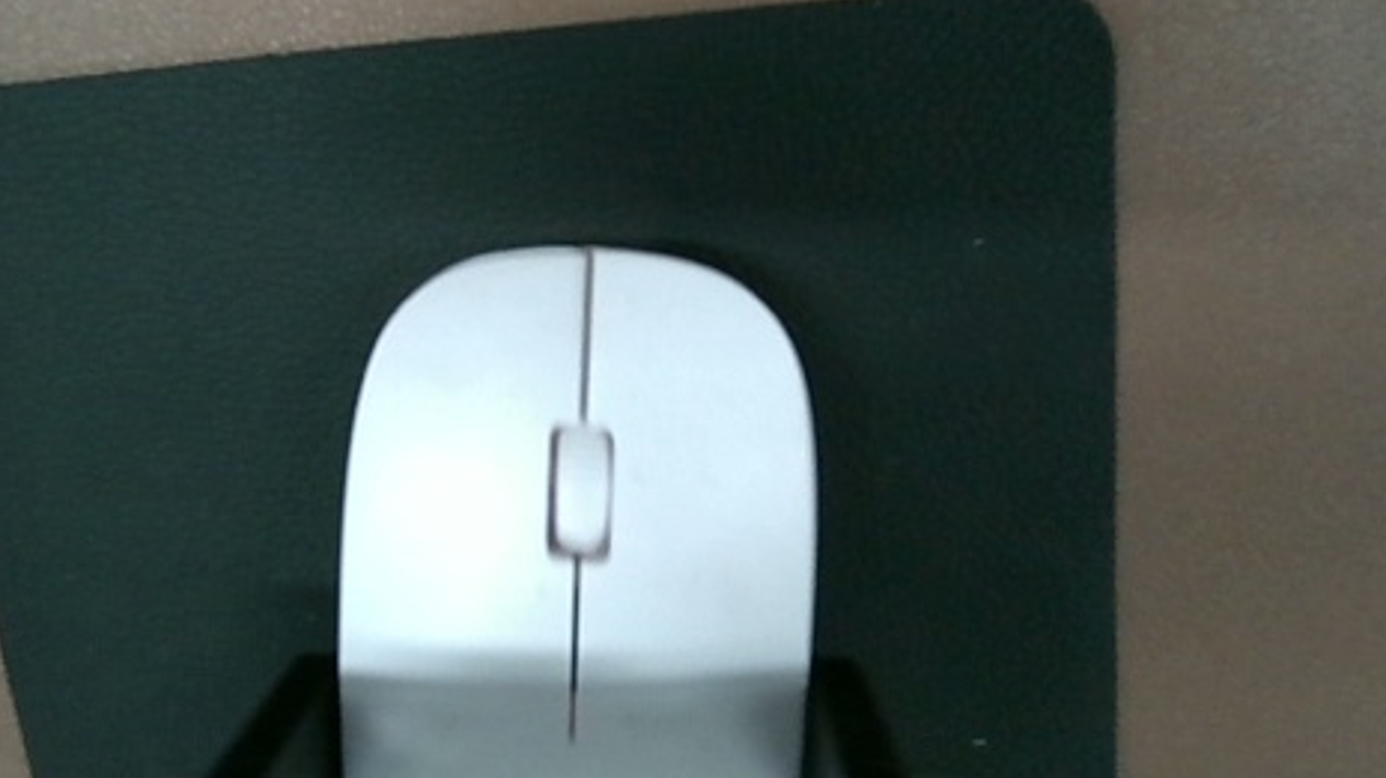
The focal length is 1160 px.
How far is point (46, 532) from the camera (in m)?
0.17
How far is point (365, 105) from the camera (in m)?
0.15
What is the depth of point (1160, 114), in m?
0.15
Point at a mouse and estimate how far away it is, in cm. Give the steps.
Pixel: (582, 508)
Endpoints: (341, 630), (812, 630)
Apparent span = 812 - 341 = 471 px
Actual span ≈ 5.6 cm
Distance = focal length · actual span / apparent span = 1160 · 5.6 / 471 = 13.8 cm
